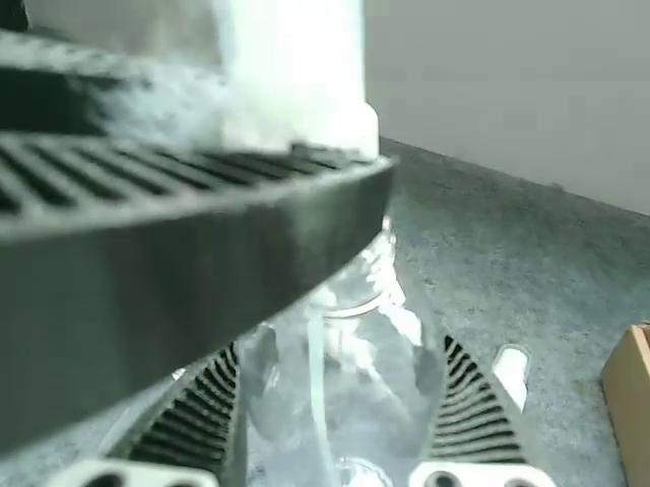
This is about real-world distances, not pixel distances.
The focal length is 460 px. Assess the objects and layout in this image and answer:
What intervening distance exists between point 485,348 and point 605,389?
6.2 cm

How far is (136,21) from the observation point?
1.710ft

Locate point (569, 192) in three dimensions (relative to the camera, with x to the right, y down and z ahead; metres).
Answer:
(0.212, -0.047, 0.419)

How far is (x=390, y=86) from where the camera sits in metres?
0.44

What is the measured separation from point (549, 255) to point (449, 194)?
0.10 metres

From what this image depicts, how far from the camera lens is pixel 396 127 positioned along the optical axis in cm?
46.0

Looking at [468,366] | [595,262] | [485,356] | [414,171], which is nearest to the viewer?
[468,366]

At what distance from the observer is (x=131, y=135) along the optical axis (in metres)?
0.08

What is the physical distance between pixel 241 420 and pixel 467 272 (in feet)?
0.82

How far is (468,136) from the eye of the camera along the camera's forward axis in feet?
1.42

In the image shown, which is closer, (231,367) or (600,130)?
(231,367)

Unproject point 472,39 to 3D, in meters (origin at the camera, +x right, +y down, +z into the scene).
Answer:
(0.115, -0.173, 0.388)

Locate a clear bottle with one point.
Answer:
(335, 339)

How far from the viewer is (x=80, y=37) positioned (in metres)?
0.58

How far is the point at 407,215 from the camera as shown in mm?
363

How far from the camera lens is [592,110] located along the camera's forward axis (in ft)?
1.24

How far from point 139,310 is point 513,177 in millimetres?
432

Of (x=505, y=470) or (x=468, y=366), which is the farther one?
(x=468, y=366)
